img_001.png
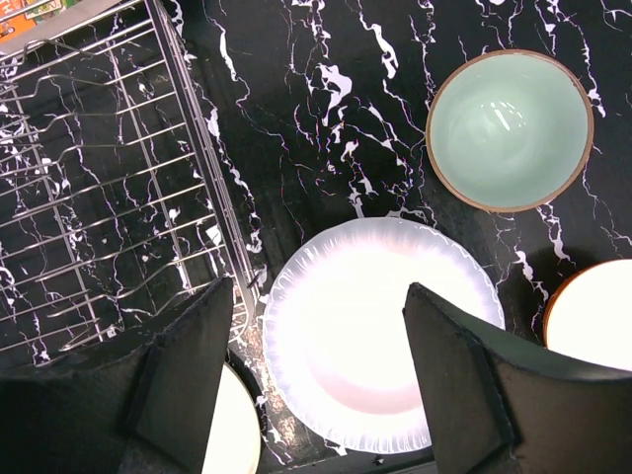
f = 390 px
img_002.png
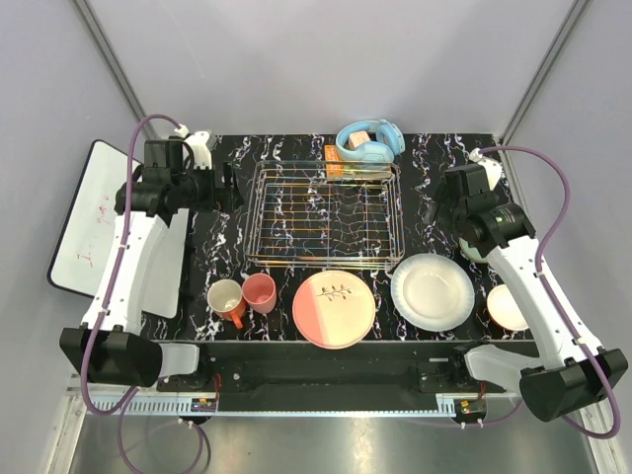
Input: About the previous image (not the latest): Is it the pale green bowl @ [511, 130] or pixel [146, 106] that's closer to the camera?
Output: the pale green bowl @ [511, 130]
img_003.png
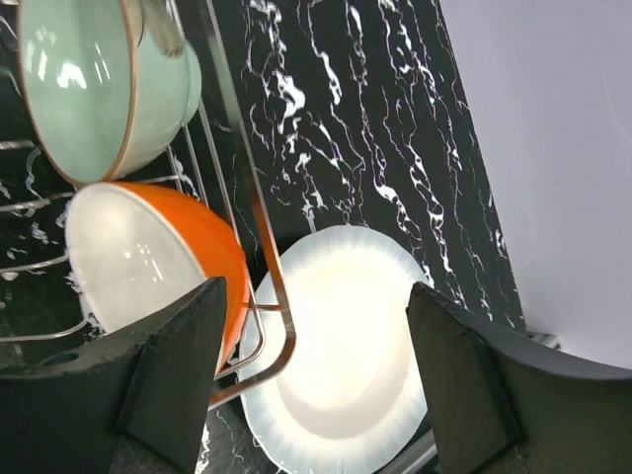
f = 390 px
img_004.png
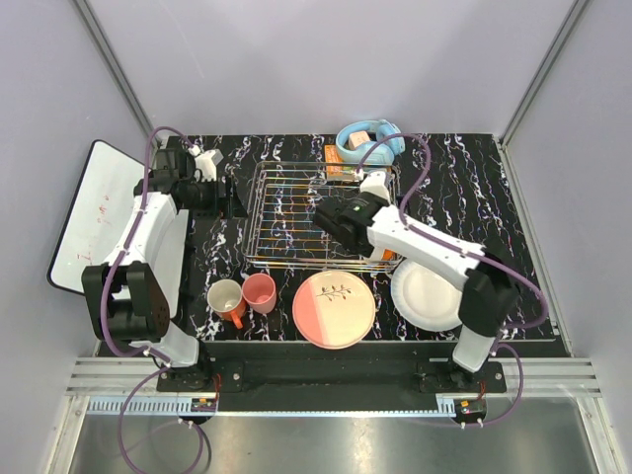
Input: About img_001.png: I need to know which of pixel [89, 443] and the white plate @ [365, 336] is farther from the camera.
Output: the white plate @ [365, 336]
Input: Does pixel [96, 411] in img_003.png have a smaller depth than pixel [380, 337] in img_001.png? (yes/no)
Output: yes
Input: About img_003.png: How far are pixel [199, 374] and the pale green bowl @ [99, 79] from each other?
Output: 19.9 centimetres
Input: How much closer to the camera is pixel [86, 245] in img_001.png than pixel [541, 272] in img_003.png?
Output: 13.8 centimetres
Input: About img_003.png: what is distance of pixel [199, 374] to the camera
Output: 11.6 centimetres
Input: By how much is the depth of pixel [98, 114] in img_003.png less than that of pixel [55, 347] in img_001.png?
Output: 19.0 centimetres
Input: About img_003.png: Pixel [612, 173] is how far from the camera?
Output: 44.2 centimetres
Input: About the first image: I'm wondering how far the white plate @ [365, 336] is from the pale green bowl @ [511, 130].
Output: 22.3 centimetres
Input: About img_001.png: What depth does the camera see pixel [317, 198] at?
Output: 37.3 centimetres
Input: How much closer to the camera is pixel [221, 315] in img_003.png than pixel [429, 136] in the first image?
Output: 15.2 centimetres
